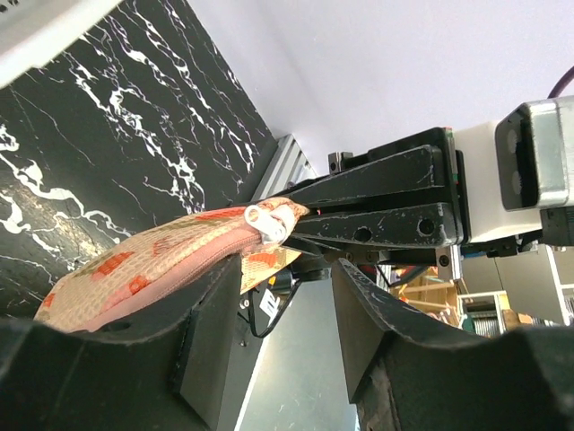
State whether the white basket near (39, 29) appears left or right of the gripper. Answer in JSON.
Answer:
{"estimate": "left"}
What's the distance to the white basket from the camera position (centimetres)? Answer in JSON.
Answer:
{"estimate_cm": 24.6}
